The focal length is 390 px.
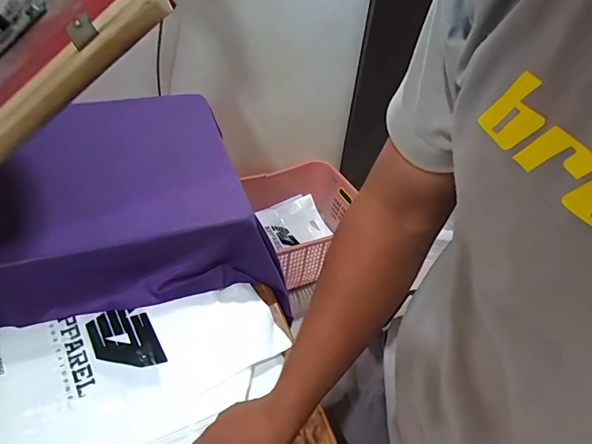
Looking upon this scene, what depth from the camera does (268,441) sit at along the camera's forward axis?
37.3cm

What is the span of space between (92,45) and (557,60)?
0.37m

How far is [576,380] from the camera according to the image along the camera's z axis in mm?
184

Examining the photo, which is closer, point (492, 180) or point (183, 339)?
point (492, 180)

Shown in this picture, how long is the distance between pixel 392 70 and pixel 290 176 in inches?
21.86

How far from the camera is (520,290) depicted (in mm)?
204

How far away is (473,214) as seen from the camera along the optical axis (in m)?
0.22

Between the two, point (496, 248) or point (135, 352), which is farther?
point (135, 352)

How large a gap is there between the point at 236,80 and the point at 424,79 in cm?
142.4

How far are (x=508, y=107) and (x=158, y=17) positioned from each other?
1.051ft

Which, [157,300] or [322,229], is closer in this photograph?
[157,300]

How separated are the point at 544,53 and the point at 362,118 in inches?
53.88

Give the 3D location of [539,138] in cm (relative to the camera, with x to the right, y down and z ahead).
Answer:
(11.4, -3.9, 18.4)

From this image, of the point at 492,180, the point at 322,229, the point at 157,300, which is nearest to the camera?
the point at 492,180

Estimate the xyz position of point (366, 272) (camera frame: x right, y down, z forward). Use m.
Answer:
(0.066, 0.047, 0.368)

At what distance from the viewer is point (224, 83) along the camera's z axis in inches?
61.68

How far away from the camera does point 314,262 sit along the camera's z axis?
142.0 centimetres

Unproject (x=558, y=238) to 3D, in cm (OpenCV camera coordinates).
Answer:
(12.0, 0.8, 18.0)

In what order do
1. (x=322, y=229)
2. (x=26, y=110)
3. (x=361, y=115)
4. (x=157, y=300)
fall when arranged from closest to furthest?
(x=26, y=110)
(x=157, y=300)
(x=361, y=115)
(x=322, y=229)

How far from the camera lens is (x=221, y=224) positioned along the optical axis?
58.2cm

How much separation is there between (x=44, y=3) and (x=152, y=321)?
0.40 meters

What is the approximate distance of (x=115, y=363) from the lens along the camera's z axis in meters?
0.52

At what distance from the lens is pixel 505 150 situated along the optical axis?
0.20 metres
